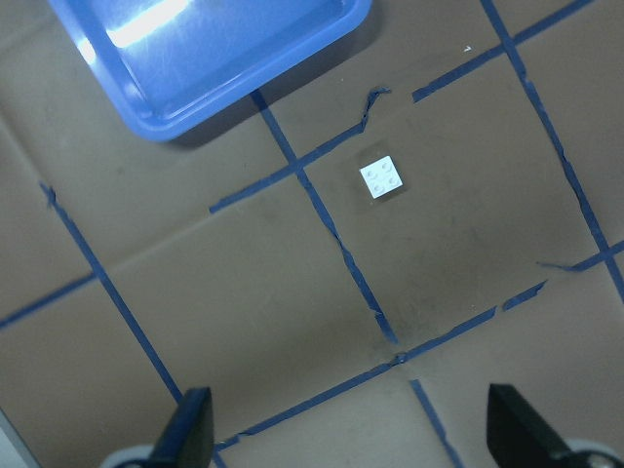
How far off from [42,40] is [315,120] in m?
0.286

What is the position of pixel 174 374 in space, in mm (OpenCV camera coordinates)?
(-160, 160, 502)

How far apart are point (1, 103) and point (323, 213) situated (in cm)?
35.0

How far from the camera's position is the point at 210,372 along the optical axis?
500 mm

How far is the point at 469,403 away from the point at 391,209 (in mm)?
235

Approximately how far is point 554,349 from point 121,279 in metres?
0.475

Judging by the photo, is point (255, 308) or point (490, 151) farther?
point (255, 308)

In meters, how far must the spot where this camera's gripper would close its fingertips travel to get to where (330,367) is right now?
0.348

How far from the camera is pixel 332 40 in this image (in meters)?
0.413

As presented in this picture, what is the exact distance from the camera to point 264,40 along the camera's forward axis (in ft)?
1.455

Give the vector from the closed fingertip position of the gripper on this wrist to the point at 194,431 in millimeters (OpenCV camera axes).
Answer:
(-45, -5, -36)

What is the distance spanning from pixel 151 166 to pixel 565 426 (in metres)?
0.533

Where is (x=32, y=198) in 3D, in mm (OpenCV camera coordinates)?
(-302, -34, 475)

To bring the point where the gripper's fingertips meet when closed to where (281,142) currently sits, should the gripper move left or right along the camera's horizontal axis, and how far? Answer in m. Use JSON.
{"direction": "left", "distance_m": 0.048}

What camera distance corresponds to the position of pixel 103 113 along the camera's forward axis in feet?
1.509

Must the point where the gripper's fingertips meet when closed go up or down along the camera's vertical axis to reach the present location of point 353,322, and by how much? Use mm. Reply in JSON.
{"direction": "down", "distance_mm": 39}

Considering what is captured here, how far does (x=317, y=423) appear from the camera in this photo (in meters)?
0.507

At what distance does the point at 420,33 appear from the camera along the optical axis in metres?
0.441

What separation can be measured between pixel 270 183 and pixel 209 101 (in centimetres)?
10.0

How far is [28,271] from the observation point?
48.7 cm

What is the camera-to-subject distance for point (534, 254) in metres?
0.472

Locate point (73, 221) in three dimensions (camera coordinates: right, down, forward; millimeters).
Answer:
(-259, -10, 478)

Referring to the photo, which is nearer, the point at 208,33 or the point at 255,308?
the point at 208,33

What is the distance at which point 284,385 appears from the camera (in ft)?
1.642

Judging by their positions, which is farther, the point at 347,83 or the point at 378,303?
the point at 378,303
